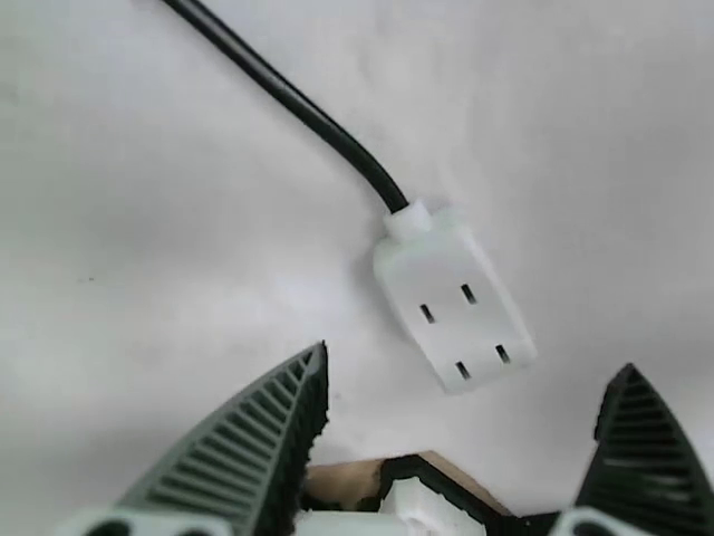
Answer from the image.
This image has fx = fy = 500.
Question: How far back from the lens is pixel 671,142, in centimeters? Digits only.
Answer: 13.0

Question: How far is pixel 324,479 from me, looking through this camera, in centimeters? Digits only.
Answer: 19.9

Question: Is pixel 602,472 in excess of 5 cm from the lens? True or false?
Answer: True

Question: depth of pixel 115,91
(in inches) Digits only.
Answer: 4.9

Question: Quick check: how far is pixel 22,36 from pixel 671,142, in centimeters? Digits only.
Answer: 16.2

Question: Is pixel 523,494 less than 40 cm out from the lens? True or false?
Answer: True

